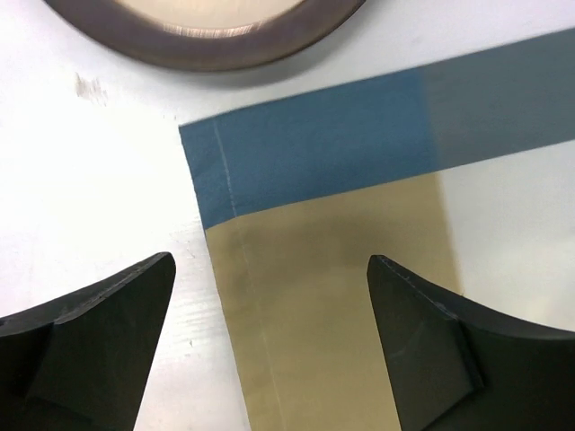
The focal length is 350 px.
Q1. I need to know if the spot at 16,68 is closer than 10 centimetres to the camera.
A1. no

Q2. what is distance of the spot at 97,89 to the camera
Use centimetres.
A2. Around 22.3 centimetres.

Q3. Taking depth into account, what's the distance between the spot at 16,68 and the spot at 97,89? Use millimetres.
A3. My estimate is 52 millimetres.

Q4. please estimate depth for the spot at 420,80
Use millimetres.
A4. 223 millimetres or so.

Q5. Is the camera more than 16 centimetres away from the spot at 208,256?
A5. yes

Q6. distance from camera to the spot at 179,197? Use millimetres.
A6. Maybe 229 millimetres.

